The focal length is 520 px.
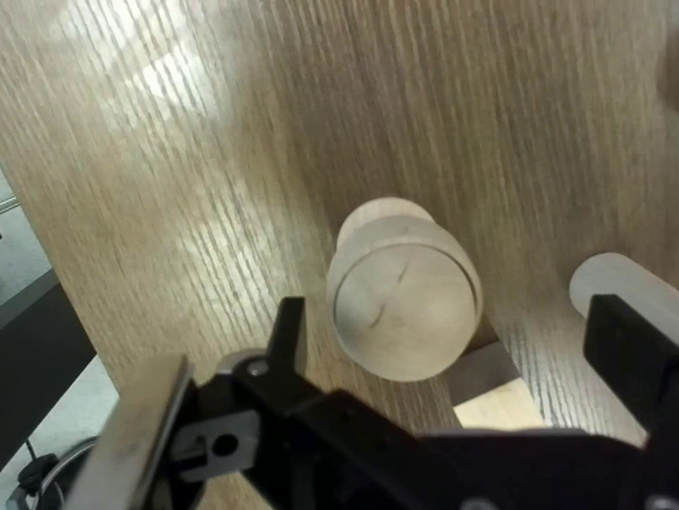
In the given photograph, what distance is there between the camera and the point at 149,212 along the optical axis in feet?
0.686

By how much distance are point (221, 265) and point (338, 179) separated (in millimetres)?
60

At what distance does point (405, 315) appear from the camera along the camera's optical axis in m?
0.146

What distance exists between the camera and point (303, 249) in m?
0.214

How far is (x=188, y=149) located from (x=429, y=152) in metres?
0.092

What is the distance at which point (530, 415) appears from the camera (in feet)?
0.685

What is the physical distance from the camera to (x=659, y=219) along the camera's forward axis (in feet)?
0.677

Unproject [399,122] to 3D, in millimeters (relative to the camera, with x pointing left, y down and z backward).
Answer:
(-23, -50, -196)

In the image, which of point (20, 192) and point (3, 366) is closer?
point (20, 192)

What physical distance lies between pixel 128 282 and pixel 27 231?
0.857 meters

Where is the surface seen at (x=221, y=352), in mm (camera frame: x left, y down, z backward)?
(52, 43, -230)

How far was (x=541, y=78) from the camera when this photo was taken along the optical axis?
0.189 metres

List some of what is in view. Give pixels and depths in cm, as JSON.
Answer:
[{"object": "wooden egg holder", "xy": [406, 301], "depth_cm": 14.6}]

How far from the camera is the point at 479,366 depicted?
220mm

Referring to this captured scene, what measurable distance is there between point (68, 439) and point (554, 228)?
115.6 centimetres

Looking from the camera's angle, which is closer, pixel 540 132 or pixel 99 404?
pixel 540 132

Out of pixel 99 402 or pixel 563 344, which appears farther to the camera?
pixel 99 402

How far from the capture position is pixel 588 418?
0.793 ft
